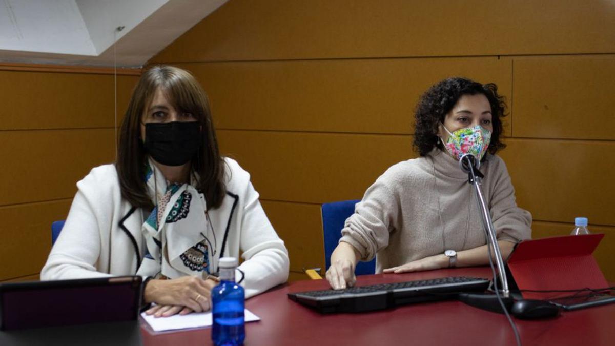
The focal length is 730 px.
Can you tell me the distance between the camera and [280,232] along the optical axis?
14.1 ft

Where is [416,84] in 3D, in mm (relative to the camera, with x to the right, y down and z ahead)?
(563, -459, 3799)

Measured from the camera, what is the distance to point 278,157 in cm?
425

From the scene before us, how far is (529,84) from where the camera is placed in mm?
3518

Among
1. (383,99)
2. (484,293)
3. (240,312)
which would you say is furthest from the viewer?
(383,99)

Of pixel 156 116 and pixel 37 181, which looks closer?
pixel 156 116

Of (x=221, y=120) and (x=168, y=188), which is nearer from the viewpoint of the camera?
(x=168, y=188)

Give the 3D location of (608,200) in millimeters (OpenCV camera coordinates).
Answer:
(1394, 126, 3404)

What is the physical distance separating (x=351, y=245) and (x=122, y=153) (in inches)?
29.8

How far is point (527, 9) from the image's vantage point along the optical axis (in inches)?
137

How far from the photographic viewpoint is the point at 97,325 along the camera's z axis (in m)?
1.30

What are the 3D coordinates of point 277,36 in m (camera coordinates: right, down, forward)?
(-0.17, -0.78, 4.18)

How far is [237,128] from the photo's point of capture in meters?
4.37

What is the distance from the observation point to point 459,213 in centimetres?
252

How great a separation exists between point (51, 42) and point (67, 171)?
2.43ft

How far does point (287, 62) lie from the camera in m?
4.18

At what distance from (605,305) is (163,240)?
3.86ft

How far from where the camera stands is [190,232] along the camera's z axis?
6.84 feet

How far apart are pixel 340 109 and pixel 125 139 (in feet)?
6.74

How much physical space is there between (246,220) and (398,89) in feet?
6.12

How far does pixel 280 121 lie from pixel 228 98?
14.6 inches

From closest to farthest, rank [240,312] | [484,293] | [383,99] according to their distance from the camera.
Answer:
1. [240,312]
2. [484,293]
3. [383,99]

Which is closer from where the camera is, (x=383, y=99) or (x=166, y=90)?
(x=166, y=90)
